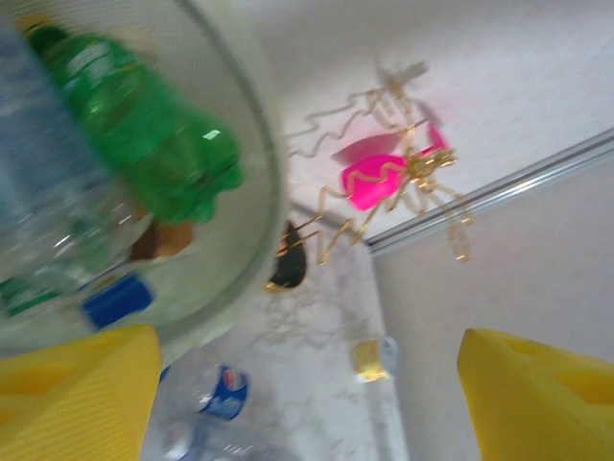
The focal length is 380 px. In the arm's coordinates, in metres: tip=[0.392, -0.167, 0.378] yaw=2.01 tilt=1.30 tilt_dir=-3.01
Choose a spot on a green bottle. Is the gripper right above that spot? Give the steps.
Green bottle: pixel (144, 134)
Going straight down, the gripper lands: left of the picture
Offset right in the picture ≈ -0.038 m (measured in the arm's xy plane; from this camera angle, the point appears right of the landing spot)
Offset up in the picture ≈ 0.111 m
Picture right, in the arm's axes = (cos(yaw), sin(yaw)) = (cos(2.01), sin(2.01)) = (-0.425, 0.905)
Picture up, in the arm's axes = (-sin(yaw), cos(yaw)) = (-0.905, -0.425)
Move = offset right × picture right + offset up × picture up = -0.038 × (-0.425, 0.905) + 0.111 × (-0.905, -0.425) = (-0.084, -0.082) m
Goal = tip + move = (0.392, -0.167) + (-0.084, -0.082) = (0.308, -0.249) m
Distance to move = √((-0.084)² + (-0.082)²) = 0.117 m
Lined up (within 0.02 m)? 0.117 ≥ 0.02, so no
